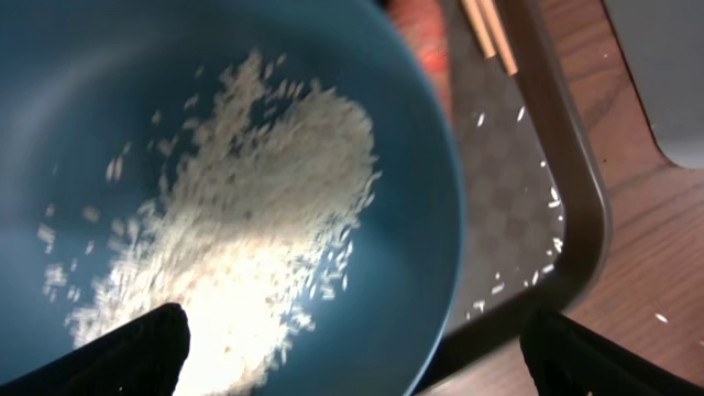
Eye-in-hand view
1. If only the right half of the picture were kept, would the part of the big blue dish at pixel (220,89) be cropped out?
yes
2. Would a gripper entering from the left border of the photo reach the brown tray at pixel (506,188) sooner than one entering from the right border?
no
